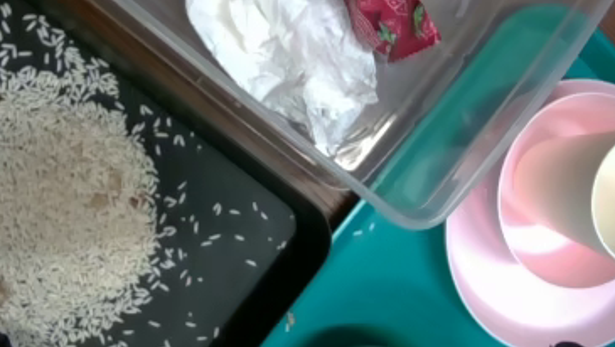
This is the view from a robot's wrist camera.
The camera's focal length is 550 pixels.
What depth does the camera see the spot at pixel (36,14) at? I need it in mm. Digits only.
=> 290
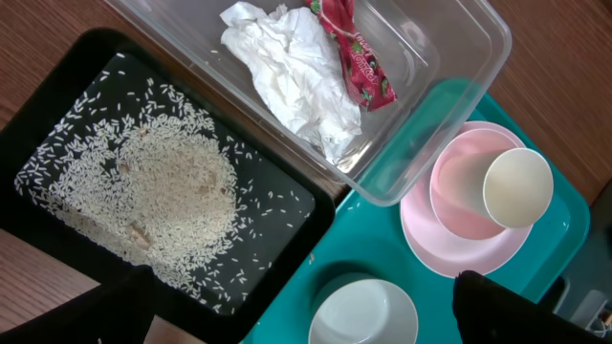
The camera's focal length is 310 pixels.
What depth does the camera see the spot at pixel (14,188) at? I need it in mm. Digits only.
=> 282
